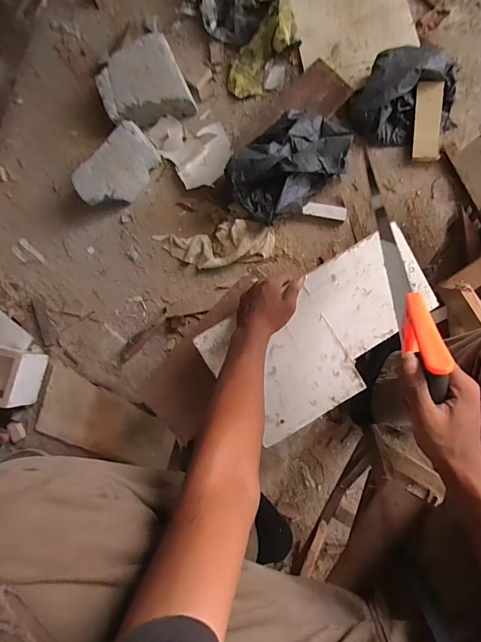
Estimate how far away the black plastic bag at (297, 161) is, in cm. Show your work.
Edges: (245, 211), (337, 122)
True span: about 28.6 cm
Span in the image = sqrt((337 - 245)^2 + (211 - 122)^2) = 128 px
Focal length: about 380 px
Depth = focal length * true span / span in the image = 380 * 28.6 / 128 = 84.9 cm
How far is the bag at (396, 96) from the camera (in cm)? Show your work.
Edges: (350, 99), (455, 99)
True span: about 23.6 cm
Span in the image = 455 - 350 = 105 px
Depth = focal length * true span / span in the image = 380 * 23.6 / 105 = 85.4 cm
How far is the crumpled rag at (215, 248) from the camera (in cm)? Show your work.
Edges: (169, 254), (274, 233)
True span: about 25.6 cm
Span in the image = sqrt((274 - 169)^2 + (254 - 233)^2) = 107 px
Depth = focal length * true span / span in the image = 380 * 25.6 / 107 = 90.9 cm
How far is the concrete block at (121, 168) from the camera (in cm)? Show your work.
Edges: (147, 137), (84, 202)
True span: about 22.1 cm
Span in the image = sqrt((147 - 84)^2 + (202 - 137)^2) = 91 px
Depth = focal length * true span / span in the image = 380 * 22.1 / 91 = 92.3 cm
